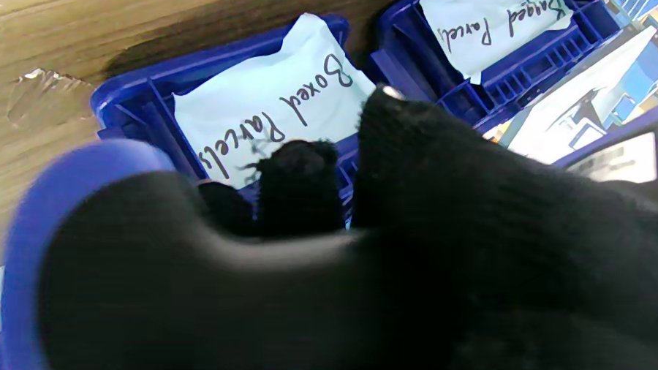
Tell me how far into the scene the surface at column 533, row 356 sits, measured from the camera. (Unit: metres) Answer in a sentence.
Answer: The depth is 0.061 m.
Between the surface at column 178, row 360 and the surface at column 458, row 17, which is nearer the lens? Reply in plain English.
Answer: The surface at column 178, row 360, by the look of it.
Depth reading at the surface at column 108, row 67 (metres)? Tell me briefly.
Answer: 0.255 m, roughly.
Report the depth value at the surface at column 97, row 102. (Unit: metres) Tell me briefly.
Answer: About 0.247 m.
